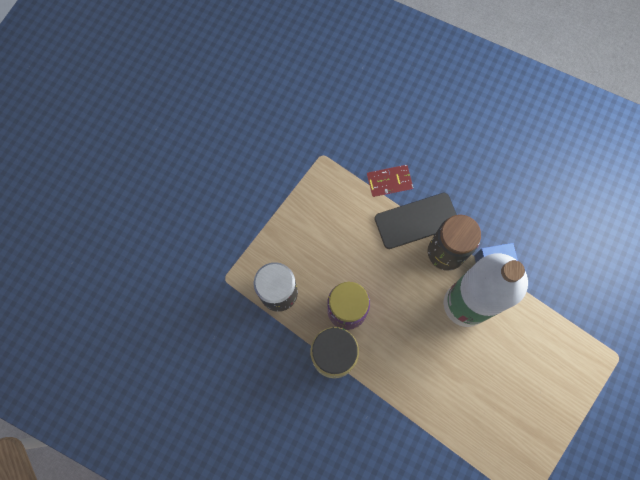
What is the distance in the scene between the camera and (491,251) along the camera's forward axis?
3.712 ft

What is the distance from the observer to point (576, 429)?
110.6 centimetres

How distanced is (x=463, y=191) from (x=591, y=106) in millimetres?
338

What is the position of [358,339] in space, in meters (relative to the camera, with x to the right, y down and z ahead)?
(0.073, 0.190, 1.153)

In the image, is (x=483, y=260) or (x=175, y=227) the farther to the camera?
(x=175, y=227)

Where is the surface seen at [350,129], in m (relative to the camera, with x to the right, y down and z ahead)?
(0.064, -0.231, 1.267)

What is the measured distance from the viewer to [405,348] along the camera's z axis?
1147 millimetres

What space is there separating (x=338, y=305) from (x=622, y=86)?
5.736ft

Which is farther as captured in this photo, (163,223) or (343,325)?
(163,223)

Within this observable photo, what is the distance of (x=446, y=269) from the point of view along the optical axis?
1.170 m

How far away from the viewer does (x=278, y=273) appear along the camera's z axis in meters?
1.076

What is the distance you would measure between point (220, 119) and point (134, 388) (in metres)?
0.569

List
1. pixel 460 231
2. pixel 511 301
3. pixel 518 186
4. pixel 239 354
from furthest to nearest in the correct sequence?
pixel 518 186, pixel 239 354, pixel 460 231, pixel 511 301

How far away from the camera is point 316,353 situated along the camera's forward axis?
1034 mm

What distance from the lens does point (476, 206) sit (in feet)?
4.001

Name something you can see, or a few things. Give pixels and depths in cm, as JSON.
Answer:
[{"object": "can", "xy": [276, 286], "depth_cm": 107.0}]

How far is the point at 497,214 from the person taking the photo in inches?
47.82

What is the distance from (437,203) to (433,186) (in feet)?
0.134
